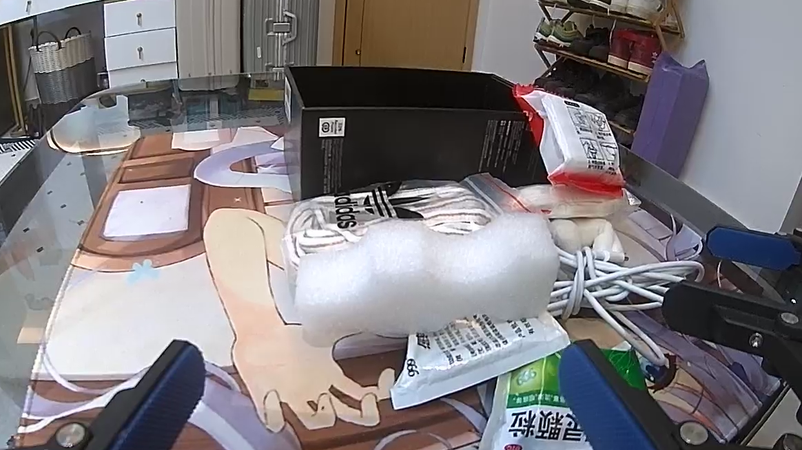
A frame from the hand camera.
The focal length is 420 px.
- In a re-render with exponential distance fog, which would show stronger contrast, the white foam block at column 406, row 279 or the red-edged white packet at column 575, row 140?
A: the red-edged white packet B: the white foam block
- B
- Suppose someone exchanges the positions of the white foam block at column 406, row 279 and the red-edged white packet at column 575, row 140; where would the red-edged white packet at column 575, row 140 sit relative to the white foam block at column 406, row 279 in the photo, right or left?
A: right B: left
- B
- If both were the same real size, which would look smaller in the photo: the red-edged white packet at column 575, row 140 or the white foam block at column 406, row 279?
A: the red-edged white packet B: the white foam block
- A
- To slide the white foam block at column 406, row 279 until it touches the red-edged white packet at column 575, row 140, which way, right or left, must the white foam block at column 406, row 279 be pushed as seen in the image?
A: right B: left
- A
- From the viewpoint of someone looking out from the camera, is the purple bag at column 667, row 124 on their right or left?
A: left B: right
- B
